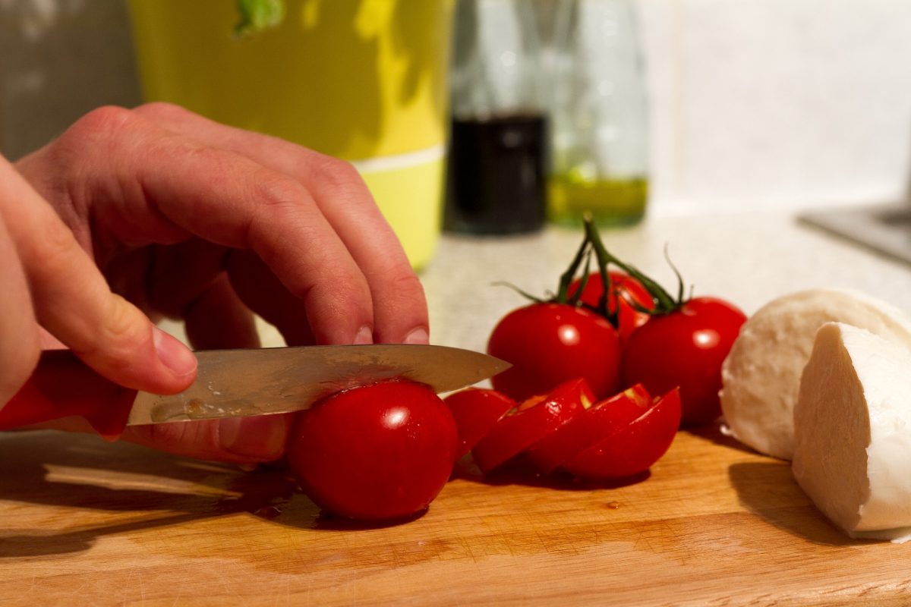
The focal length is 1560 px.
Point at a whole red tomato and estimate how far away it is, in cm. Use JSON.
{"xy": [373, 451], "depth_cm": 37.9}
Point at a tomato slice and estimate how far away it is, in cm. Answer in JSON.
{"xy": [532, 423], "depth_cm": 40.2}
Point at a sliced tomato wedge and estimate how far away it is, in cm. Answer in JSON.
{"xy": [589, 428], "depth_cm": 40.3}
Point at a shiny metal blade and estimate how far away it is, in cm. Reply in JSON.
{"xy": [304, 377], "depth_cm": 38.6}
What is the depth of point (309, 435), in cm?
38.4
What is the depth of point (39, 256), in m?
0.32
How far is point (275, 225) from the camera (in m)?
0.39
